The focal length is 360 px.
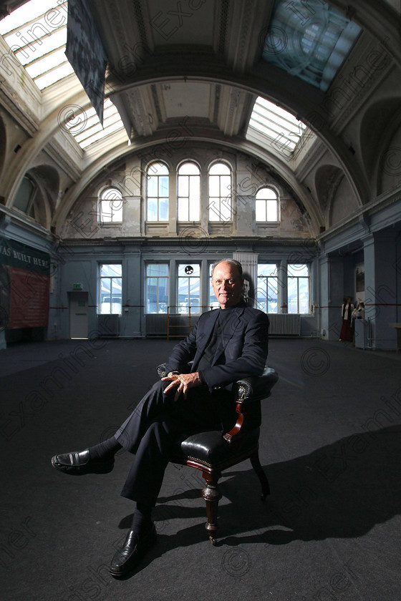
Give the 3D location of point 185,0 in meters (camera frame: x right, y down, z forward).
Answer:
(-0.42, -8.50, 10.15)

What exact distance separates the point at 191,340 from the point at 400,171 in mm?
11300

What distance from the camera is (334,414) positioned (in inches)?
177

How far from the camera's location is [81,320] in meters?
18.6

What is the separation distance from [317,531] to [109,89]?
46.0 ft

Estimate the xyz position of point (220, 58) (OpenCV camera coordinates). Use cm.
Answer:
(68, -838, 1240)

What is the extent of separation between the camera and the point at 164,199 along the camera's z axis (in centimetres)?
1867

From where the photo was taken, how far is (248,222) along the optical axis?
18281 mm

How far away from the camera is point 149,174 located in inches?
733

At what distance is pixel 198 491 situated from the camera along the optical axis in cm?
262

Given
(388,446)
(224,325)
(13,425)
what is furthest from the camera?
(13,425)

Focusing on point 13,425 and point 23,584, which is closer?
point 23,584

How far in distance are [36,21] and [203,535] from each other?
13.1 m

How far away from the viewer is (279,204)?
1855cm

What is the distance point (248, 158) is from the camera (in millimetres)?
18531

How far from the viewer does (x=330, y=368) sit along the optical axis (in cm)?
834

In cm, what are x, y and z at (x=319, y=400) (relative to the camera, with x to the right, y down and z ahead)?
(176, 148, 530)

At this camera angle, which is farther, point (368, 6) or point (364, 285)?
point (364, 285)

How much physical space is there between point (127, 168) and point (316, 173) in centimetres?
936

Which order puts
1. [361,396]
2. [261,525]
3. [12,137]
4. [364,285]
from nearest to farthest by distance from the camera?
[261,525] → [361,396] → [12,137] → [364,285]

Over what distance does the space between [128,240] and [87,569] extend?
16.9 meters

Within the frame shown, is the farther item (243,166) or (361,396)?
(243,166)

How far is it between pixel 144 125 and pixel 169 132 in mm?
1499
